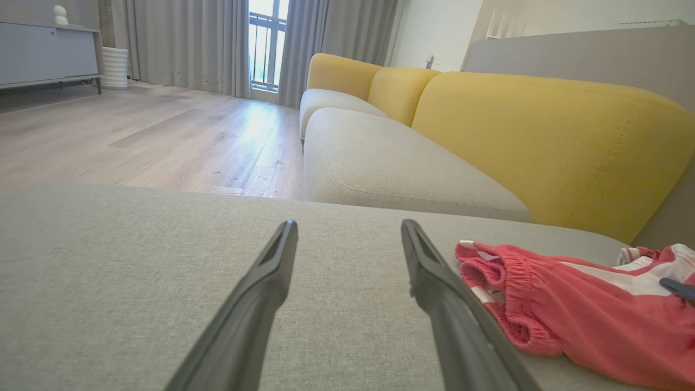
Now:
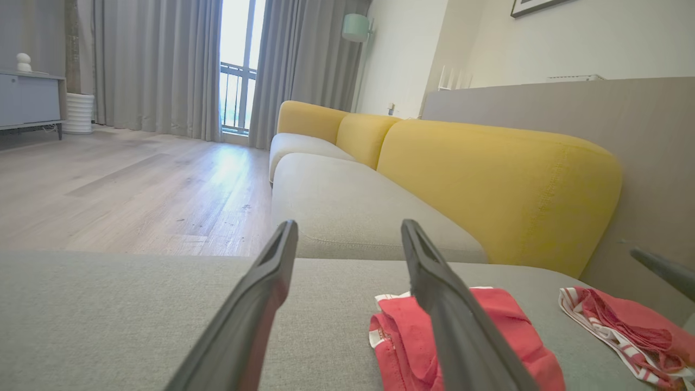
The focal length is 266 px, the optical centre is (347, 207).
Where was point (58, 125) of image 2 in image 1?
[97, 79]
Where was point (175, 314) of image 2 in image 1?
[228, 241]
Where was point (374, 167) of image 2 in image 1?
[409, 124]
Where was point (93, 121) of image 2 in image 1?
[129, 77]
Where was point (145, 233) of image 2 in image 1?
[184, 183]
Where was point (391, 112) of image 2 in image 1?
[430, 65]
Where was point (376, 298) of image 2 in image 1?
hidden
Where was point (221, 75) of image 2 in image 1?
[250, 27]
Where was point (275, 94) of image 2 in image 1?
[304, 47]
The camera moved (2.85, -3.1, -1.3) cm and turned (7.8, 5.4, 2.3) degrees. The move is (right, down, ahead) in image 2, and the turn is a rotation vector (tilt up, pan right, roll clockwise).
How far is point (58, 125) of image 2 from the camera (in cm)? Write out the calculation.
Same point in image 1: (97, 79)
Lens distortion: too large to triangulate
Depth by eye ≈ 202.0 cm
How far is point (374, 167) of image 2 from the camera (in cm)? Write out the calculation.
Same point in image 1: (409, 124)
Lens distortion: small
Without the rotation = (409, 124) rotated by (-7.8, -5.4, -2.3) degrees = (379, 162)
Shift in x = 379 − 374 = 5 px, too small to triangulate
Depth by eye ≈ 177.9 cm
